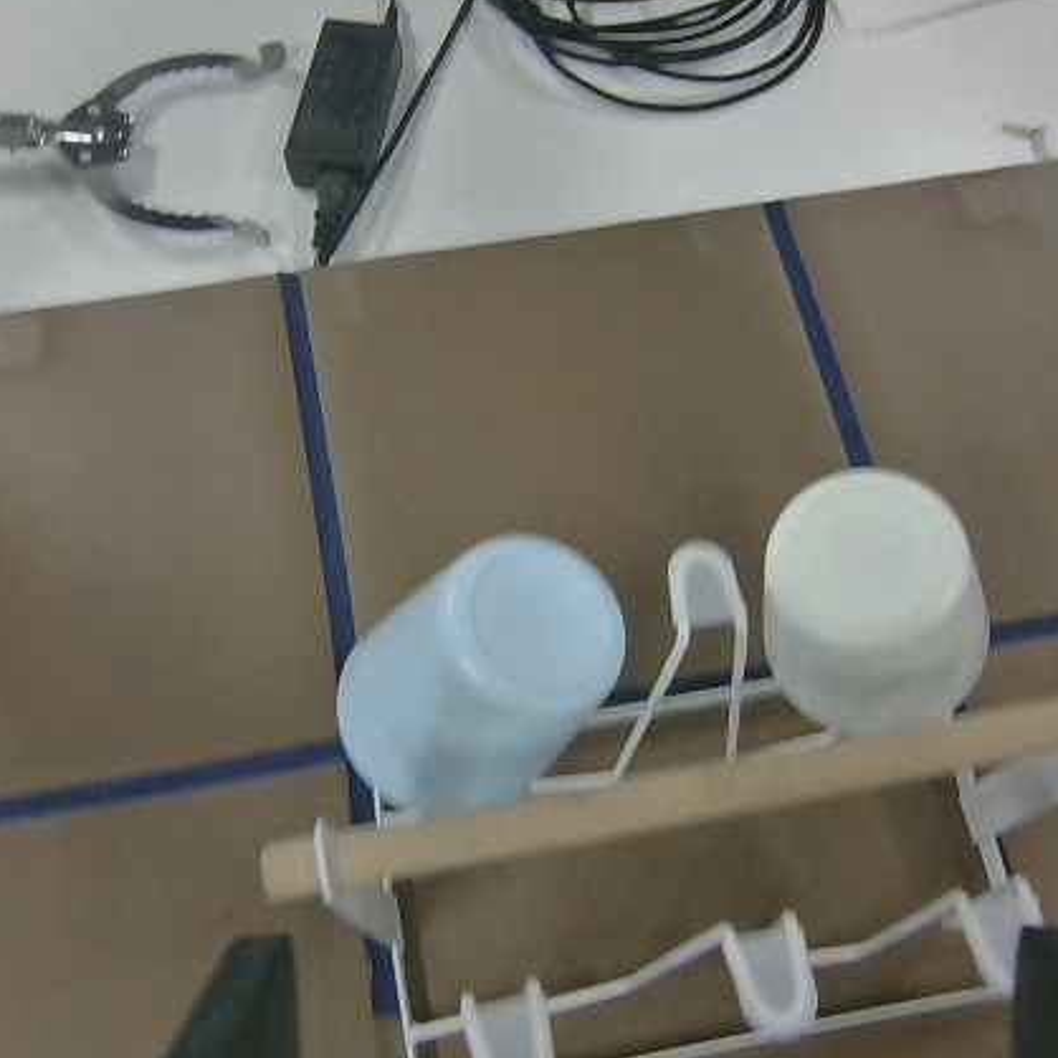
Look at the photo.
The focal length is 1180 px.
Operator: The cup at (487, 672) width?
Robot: My estimate is 6.3 centimeters.
